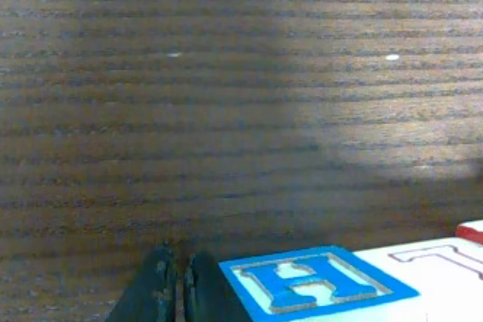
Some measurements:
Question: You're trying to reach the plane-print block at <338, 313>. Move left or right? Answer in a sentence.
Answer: The lateral correction needed for the plane-print block at <338, 313> is to the right.

